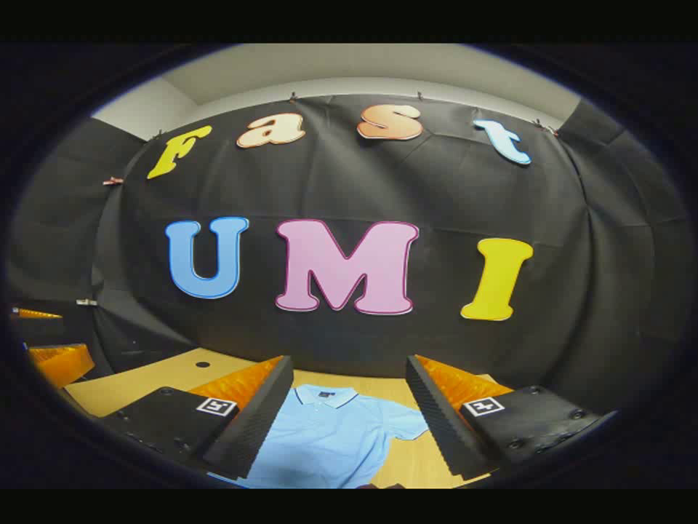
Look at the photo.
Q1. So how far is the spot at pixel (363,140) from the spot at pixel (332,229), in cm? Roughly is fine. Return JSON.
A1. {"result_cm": 31}

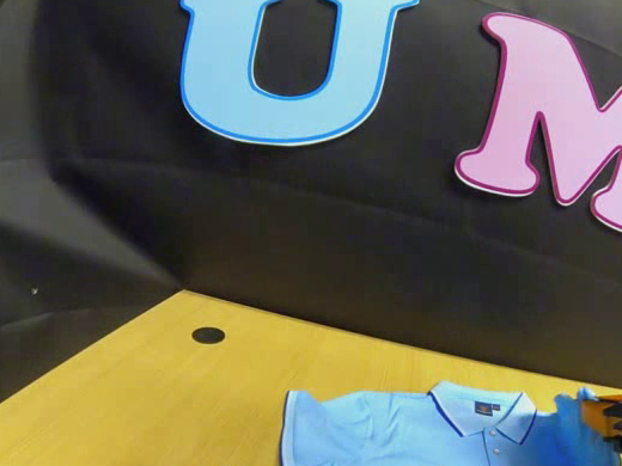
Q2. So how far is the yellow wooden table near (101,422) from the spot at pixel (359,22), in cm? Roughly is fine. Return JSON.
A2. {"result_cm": 63}

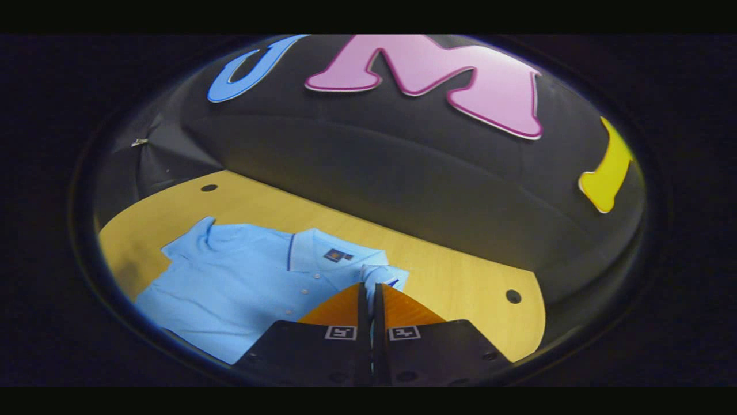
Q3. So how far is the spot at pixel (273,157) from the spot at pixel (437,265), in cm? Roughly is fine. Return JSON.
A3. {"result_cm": 50}

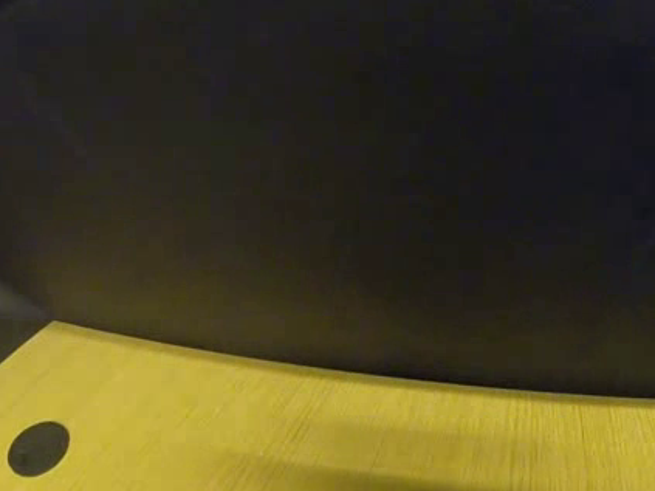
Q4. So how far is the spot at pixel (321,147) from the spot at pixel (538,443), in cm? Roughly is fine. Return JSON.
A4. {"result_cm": 19}

